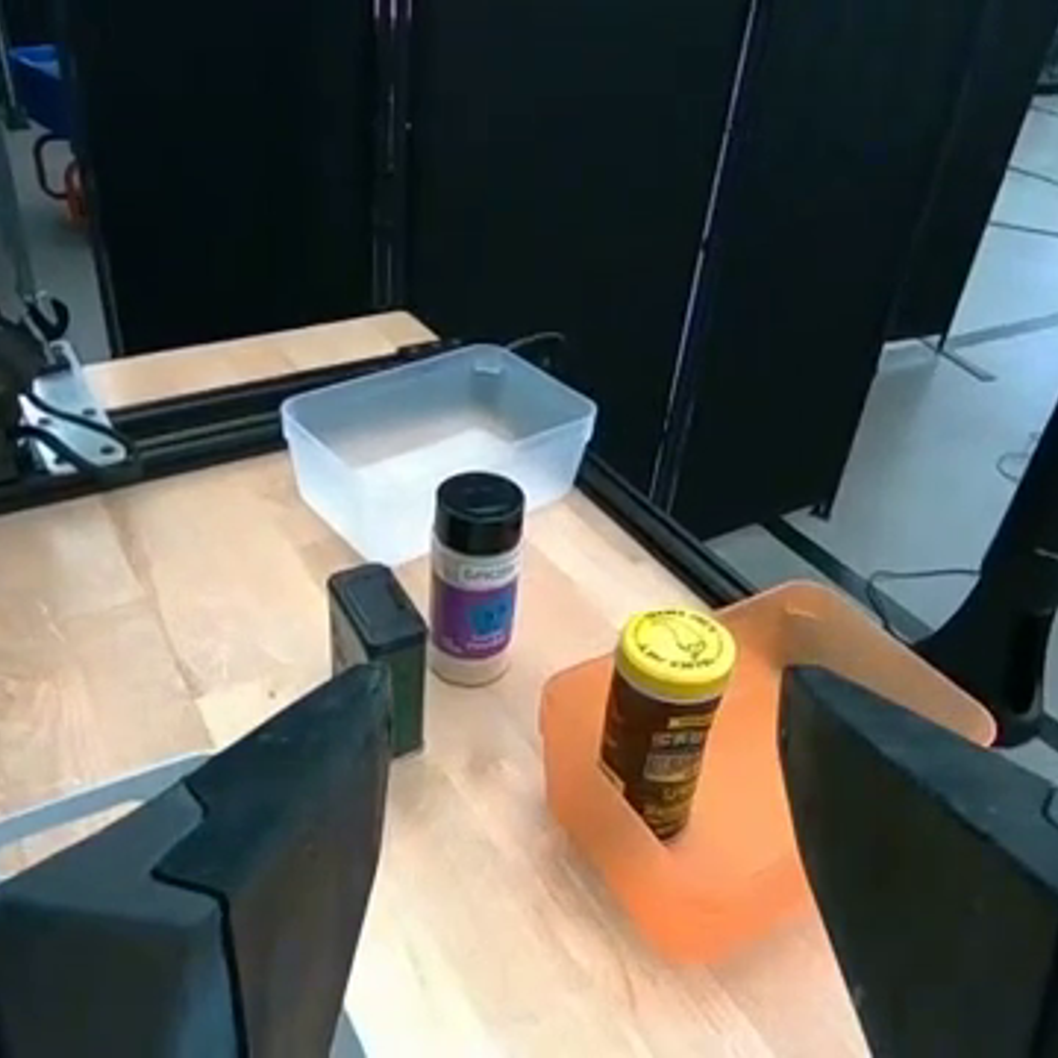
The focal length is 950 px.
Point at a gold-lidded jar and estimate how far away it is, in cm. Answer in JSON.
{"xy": [674, 662], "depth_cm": 38.7}
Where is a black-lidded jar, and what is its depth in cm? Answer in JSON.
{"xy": [477, 498], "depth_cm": 47.0}
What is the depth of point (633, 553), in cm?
62.5
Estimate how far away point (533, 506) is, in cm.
66.0
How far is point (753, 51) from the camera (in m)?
1.425
